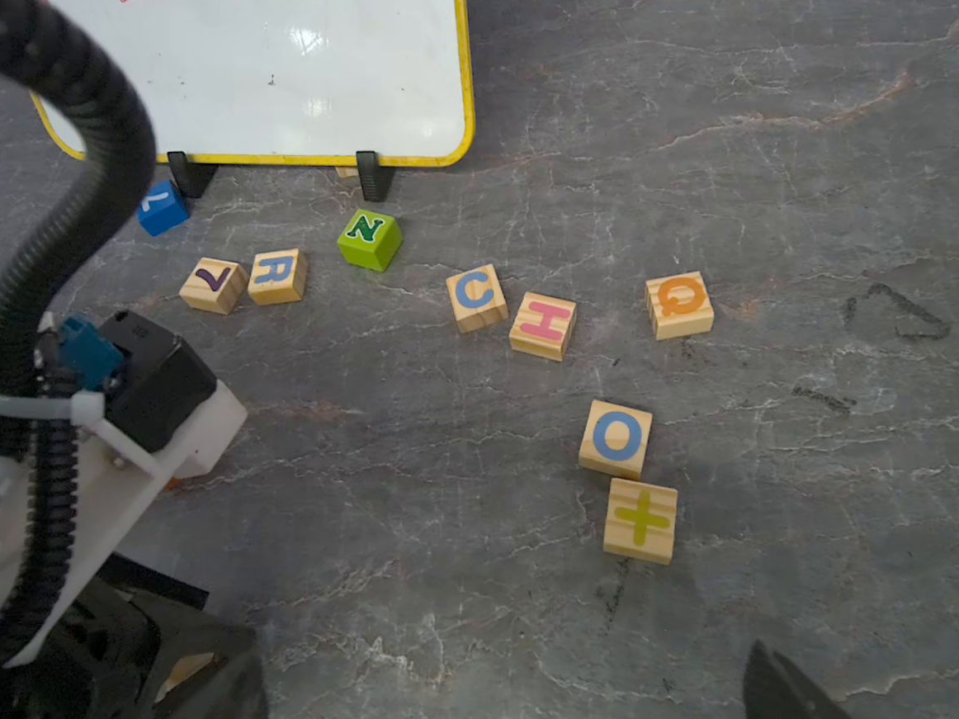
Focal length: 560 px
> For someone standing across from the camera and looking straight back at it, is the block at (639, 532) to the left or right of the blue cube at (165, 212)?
Left
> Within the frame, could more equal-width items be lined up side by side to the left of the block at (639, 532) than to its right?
Yes
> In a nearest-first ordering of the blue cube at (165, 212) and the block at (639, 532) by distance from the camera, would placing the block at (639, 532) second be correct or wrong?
Wrong
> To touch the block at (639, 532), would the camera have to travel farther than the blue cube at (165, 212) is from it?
No
